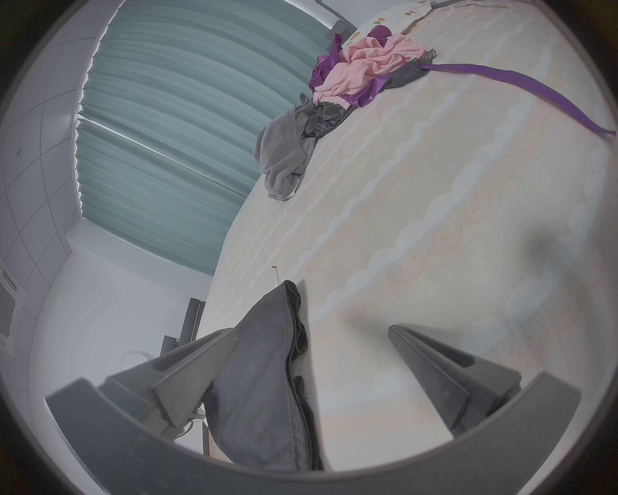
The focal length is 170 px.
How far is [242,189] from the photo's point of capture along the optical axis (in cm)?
158.4

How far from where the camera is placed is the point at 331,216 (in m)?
0.196

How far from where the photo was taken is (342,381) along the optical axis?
0.332 feet

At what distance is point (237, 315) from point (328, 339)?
284 mm

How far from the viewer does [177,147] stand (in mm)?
1148

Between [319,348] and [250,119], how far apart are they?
5.261 feet

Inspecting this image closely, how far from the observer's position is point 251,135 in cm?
123.4

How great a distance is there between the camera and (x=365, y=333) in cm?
10.6

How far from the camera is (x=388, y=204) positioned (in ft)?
0.434

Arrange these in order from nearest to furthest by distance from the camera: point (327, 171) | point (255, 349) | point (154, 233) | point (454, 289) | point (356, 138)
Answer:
point (454, 289) < point (255, 349) < point (356, 138) < point (327, 171) < point (154, 233)

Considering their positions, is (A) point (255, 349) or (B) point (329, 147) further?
(B) point (329, 147)

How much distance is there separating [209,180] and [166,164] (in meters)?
0.489

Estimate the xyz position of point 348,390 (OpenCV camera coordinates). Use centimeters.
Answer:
(2.8, 9.9, 9.4)

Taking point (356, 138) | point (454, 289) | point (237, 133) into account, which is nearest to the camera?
point (454, 289)

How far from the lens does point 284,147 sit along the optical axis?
1.112 feet

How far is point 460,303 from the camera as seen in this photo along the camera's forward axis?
6.6 cm

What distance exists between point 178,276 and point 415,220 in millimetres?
2890

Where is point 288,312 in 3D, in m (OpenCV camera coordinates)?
(-0.021, 0.066, 0.166)

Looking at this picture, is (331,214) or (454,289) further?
(331,214)

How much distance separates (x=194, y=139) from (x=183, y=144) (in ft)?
0.417

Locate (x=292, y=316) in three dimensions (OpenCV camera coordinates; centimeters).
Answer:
(-1.6, 6.9, 16.2)

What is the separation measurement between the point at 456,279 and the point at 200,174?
6.244 feet

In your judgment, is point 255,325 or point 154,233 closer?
point 255,325
